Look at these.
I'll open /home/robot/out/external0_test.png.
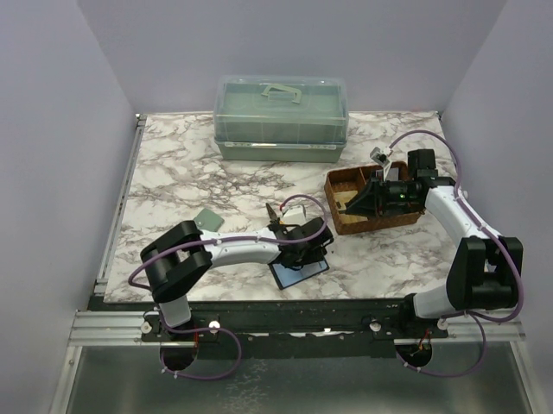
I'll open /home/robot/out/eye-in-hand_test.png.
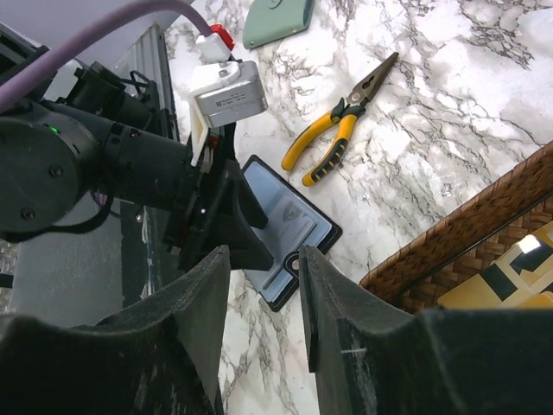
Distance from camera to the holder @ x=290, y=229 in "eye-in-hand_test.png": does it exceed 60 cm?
no
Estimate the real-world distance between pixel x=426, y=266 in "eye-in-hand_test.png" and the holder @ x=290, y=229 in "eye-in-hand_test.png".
14.4 cm
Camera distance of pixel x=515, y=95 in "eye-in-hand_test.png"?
26.7 cm
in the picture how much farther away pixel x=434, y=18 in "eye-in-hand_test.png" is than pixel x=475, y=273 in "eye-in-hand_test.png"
9.4 cm
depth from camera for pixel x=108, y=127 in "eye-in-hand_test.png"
24.0 cm
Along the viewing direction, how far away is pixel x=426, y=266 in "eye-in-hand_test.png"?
24.0 cm
